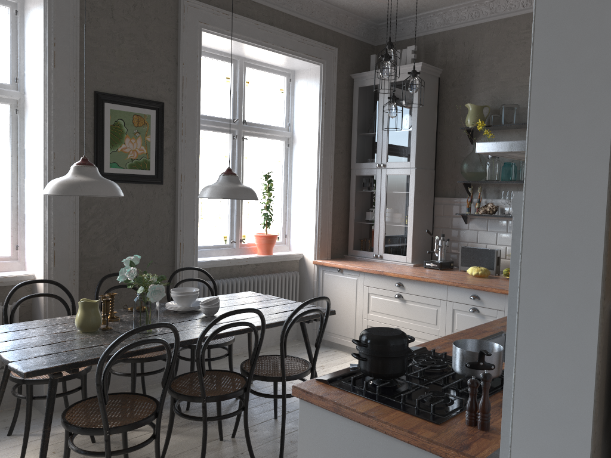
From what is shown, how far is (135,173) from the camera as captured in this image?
385 centimetres

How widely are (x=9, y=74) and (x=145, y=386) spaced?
2.41m

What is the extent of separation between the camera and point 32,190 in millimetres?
3558

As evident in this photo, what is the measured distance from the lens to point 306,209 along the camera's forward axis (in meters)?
5.34

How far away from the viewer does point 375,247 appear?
17.4ft

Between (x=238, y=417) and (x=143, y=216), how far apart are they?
5.44 ft

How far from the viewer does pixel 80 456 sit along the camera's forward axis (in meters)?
2.94

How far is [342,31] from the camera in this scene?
17.6ft

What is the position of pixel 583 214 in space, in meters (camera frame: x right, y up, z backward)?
(0.52, 0.03, -1.09)

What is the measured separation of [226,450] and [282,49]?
3.38m

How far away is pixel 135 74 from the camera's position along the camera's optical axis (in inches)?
150

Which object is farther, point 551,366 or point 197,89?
point 197,89

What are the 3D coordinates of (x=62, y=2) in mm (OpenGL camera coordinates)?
(-1709, 1458, -3403)

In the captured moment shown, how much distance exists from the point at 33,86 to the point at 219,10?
1544 millimetres

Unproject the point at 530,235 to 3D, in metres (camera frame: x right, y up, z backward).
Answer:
(0.44, -0.01, -1.16)

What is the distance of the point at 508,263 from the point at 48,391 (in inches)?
147

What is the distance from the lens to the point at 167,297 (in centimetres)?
387

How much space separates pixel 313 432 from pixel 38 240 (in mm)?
2651

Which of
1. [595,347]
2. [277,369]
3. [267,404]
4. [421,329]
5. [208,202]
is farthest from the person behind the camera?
[208,202]

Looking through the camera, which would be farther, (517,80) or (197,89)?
(517,80)

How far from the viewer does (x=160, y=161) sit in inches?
157

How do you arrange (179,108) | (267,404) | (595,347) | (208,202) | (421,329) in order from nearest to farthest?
(595,347) < (267,404) < (179,108) < (421,329) < (208,202)
